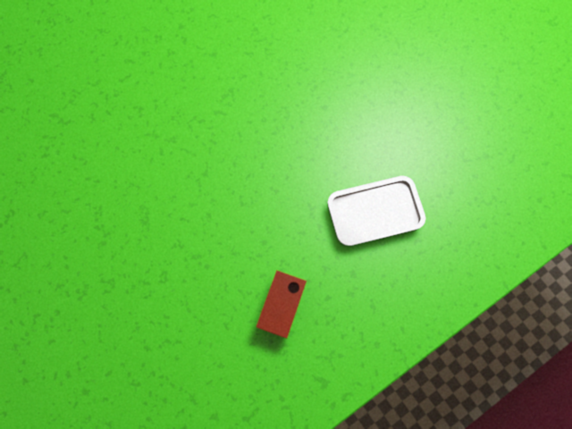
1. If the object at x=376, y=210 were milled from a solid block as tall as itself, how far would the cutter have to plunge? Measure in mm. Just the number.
14
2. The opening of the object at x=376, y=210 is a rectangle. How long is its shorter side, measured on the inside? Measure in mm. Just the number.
62
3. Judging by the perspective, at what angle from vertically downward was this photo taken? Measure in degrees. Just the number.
15
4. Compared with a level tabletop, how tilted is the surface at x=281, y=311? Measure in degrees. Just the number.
0
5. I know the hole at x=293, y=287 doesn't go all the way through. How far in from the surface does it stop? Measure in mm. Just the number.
19
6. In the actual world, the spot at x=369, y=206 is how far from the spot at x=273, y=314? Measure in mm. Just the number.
189
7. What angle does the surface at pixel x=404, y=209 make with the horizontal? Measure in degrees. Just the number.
0
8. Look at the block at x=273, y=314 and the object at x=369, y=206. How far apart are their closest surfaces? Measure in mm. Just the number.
67
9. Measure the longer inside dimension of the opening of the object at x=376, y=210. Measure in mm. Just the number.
106
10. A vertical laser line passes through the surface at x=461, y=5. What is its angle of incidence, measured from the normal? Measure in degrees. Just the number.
0
